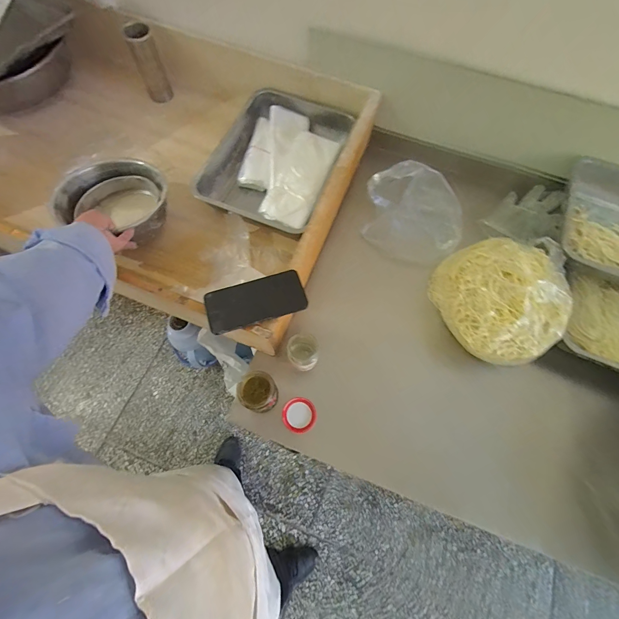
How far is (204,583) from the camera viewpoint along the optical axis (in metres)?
0.236

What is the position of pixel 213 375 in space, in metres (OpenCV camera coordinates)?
(-0.423, 0.291, 1.355)

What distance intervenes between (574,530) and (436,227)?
2.181ft

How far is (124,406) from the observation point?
4.191 feet

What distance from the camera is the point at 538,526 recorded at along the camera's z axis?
59.1 centimetres

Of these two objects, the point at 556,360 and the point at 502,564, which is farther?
the point at 502,564

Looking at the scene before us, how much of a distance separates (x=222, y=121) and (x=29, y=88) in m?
0.407

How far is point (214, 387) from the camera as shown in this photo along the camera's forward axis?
1.341m

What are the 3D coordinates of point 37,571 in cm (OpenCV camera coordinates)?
(-13.8, 13.3, 15.6)

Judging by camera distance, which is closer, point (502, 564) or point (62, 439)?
point (62, 439)

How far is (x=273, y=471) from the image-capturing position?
1241mm

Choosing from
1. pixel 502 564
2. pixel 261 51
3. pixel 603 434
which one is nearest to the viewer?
pixel 603 434

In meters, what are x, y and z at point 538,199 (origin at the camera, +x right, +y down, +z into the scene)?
(0.561, -0.270, 0.757)

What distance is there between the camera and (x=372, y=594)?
44.12 inches

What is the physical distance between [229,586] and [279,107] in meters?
0.922

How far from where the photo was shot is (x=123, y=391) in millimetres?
1301

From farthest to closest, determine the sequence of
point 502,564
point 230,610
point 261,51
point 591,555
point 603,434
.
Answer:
1. point 502,564
2. point 261,51
3. point 603,434
4. point 591,555
5. point 230,610

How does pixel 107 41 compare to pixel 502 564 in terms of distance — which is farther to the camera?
pixel 502 564

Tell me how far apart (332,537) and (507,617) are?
67.5cm

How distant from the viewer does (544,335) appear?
1.867ft

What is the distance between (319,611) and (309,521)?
0.910 feet

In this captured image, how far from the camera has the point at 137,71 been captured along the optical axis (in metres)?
0.782

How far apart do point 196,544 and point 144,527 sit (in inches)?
2.45
